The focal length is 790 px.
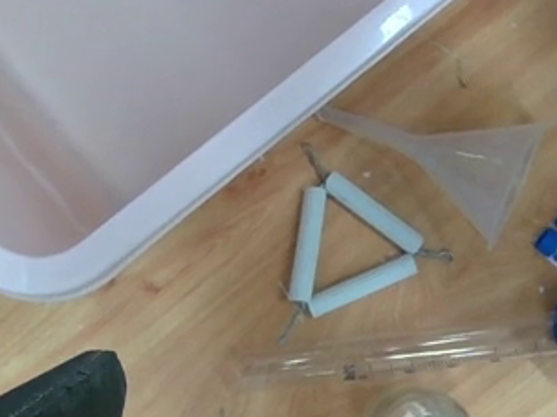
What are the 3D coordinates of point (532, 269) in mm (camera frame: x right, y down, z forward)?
(125, 30, 379)

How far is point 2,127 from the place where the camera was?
0.349m

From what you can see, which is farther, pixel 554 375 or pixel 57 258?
pixel 554 375

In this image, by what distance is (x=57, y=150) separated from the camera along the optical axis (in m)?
0.376

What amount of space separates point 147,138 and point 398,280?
13.7 cm

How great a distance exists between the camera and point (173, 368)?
1.234 ft

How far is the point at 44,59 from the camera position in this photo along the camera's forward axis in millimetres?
386

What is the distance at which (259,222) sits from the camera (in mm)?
382

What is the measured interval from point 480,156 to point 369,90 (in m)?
0.063

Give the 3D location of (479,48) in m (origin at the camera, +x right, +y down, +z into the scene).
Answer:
(0.099, -0.078, 0.390)

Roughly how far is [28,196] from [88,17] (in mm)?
117

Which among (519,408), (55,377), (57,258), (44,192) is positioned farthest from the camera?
(519,408)

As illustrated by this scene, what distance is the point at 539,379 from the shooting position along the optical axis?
37.5cm

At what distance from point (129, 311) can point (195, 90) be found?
10.9cm

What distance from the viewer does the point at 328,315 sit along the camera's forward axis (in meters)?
0.377

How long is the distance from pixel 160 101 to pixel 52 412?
0.279 metres

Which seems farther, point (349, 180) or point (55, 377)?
point (349, 180)

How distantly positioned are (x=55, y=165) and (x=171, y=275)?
0.072m

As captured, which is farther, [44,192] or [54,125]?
[54,125]

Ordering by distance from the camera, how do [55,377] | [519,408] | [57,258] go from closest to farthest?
[55,377] → [57,258] → [519,408]

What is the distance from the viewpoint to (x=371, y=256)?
1.244 ft

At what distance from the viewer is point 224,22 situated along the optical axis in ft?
1.268

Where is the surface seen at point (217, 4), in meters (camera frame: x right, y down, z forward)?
(-0.028, -0.096, 0.388)
